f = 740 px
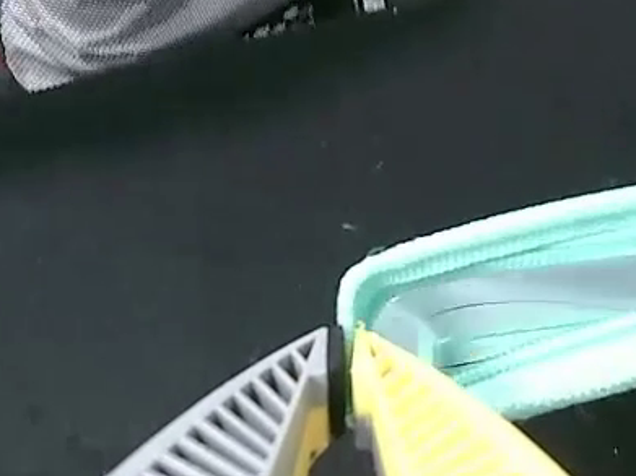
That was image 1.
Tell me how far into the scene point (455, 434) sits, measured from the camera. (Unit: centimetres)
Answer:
10.1 cm
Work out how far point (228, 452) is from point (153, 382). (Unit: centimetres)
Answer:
25.8 cm
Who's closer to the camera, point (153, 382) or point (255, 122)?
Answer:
point (153, 382)
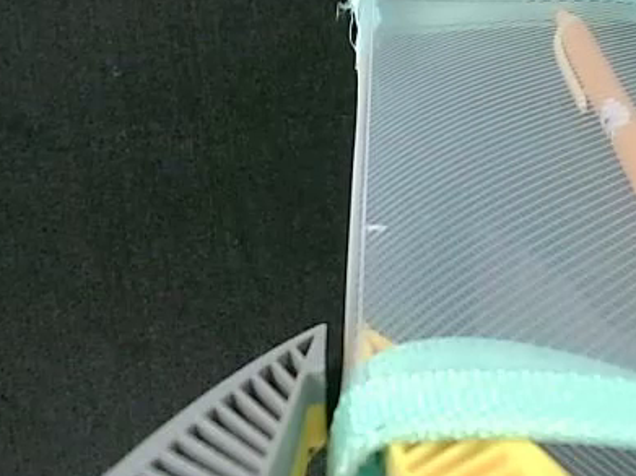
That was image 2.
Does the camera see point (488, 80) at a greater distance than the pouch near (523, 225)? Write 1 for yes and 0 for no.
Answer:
1
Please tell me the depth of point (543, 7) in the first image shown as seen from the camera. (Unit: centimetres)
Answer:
44.3 cm
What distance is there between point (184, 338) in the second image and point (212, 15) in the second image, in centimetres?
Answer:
12.1 cm
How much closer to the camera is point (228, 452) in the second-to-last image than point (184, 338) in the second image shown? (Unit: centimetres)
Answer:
19.0 cm
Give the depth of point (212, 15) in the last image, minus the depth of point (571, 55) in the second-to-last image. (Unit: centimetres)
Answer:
-14.1 cm
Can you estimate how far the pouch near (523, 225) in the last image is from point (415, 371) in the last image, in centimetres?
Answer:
8.6 cm
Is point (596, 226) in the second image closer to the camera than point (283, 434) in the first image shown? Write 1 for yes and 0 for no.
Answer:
0
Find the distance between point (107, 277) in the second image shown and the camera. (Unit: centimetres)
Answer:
28.7 cm
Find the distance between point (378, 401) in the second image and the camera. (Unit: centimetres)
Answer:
10.8 cm
